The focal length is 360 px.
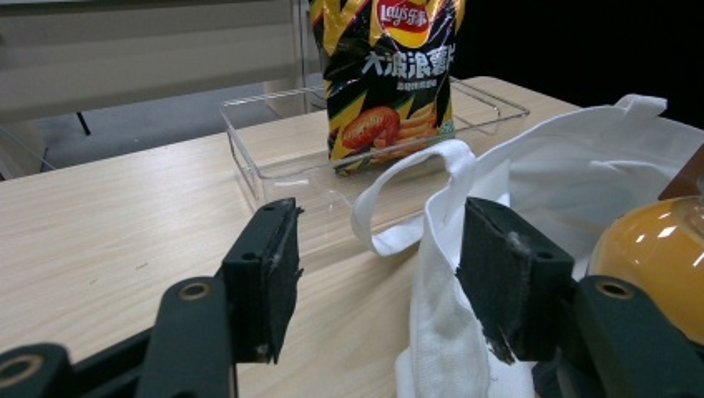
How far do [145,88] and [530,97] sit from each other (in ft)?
4.31

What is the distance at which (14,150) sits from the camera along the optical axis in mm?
1320

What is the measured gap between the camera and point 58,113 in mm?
1230

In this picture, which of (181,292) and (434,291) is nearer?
(181,292)

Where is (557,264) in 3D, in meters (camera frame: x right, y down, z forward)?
(0.039, 0.013, 0.069)

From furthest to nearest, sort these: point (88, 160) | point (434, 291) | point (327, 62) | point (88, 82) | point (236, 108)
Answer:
point (88, 160) → point (88, 82) → point (236, 108) → point (327, 62) → point (434, 291)

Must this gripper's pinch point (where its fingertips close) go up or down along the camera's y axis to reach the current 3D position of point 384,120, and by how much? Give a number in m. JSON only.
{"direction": "up", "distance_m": 0.080}

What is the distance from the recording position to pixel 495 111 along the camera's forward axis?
1.193 feet

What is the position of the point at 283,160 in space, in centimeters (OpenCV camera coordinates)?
(-7.6, -4.3, 39.9)

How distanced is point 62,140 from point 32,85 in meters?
0.67

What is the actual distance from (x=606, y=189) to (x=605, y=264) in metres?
0.18

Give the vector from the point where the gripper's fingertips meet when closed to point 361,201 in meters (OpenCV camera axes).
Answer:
(-0.004, -0.006, 0.102)

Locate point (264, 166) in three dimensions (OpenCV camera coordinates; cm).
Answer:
(-9.4, -3.5, 38.7)

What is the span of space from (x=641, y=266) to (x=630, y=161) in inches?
6.96

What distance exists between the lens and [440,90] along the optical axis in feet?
1.09

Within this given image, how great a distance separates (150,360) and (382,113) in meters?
0.30

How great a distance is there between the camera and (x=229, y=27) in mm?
1369

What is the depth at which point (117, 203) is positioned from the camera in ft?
1.11

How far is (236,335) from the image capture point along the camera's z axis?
2.85 inches

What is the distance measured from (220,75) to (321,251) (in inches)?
53.85

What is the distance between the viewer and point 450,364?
0.416 feet

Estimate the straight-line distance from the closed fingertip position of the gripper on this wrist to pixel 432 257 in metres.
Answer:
0.05

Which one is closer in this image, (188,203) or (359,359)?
(359,359)

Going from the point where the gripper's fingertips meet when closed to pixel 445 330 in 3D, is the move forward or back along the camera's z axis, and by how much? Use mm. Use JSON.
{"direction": "forward", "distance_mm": 21}

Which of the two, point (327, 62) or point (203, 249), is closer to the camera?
point (203, 249)

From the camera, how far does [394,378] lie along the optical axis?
8.21 inches

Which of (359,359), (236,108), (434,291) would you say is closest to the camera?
(434,291)
